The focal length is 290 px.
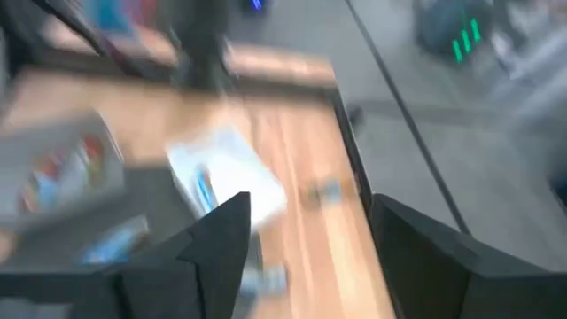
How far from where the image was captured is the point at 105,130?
512 millimetres

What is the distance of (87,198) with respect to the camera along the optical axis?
0.461 metres

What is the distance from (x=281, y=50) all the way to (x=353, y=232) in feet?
7.002

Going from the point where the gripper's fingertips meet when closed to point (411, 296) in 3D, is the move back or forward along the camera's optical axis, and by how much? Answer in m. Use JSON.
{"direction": "back", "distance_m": 0.033}

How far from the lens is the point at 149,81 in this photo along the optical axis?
2.205 feet

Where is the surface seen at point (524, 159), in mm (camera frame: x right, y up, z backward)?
(2100, -10, -2468)

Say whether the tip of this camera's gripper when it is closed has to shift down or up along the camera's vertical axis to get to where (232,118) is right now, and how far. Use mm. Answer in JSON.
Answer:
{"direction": "up", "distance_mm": 113}

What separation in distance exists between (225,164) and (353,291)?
1.146ft

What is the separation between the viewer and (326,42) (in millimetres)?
2705

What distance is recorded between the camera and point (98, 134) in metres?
0.521

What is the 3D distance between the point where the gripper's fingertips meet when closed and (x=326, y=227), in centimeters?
49.6

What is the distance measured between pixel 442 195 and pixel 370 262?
167.4cm

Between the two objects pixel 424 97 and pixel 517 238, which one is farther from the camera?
pixel 424 97

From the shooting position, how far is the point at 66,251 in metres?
0.435

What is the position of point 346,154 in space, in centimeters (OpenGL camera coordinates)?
(15.9, 0.8, -71.5)

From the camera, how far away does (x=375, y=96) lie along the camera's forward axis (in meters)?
2.408

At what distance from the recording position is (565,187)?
2285 mm

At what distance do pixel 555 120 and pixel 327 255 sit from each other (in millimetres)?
3769

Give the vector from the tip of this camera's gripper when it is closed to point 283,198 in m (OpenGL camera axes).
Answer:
(-0.011, -0.052, -0.397)

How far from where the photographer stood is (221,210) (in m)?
0.084

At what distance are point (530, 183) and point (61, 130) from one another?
3010 mm

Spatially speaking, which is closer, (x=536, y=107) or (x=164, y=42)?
(x=164, y=42)

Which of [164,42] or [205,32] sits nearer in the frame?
[205,32]

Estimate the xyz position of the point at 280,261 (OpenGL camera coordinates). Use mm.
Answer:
(-5, -188, -518)

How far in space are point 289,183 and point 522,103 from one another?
358.1 centimetres

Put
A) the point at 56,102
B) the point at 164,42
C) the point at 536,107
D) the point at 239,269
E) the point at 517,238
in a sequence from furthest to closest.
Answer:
the point at 536,107 > the point at 517,238 > the point at 164,42 > the point at 56,102 > the point at 239,269

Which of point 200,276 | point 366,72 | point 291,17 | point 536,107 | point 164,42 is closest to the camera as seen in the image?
point 200,276
